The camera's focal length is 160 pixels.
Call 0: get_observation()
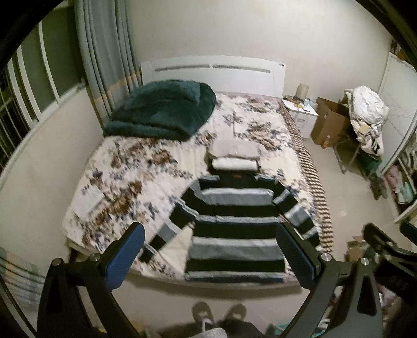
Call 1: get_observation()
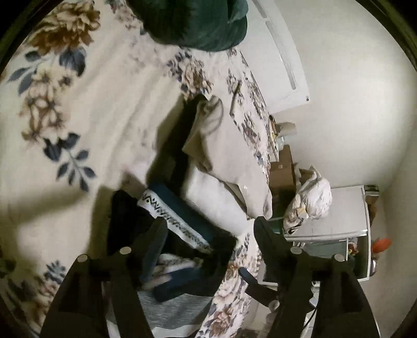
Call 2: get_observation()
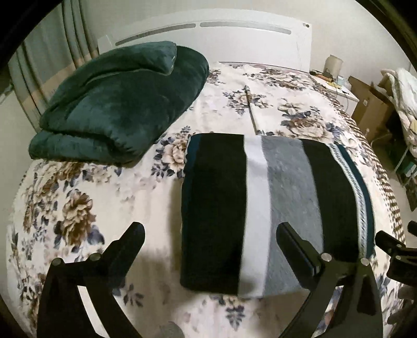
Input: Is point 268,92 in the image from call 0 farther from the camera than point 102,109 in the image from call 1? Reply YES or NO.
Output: YES
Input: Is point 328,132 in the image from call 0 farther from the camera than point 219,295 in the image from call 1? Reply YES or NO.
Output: YES
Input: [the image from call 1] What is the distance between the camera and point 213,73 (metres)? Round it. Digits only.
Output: 0.5
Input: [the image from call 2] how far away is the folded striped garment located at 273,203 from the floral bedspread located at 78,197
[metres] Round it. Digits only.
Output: 0.4
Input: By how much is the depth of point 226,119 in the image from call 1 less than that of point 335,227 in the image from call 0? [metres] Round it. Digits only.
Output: 0.8
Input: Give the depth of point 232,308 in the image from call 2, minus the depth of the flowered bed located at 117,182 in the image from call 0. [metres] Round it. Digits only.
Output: -0.7
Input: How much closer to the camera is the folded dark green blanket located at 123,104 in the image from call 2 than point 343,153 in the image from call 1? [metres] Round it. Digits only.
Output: 1.2
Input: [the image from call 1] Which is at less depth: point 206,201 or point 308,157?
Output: point 206,201
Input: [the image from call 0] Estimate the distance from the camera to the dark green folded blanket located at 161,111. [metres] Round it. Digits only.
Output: 1.1
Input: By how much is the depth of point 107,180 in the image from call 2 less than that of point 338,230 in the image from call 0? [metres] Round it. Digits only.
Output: 0.7
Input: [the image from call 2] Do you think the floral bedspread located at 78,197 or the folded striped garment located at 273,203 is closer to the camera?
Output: folded striped garment
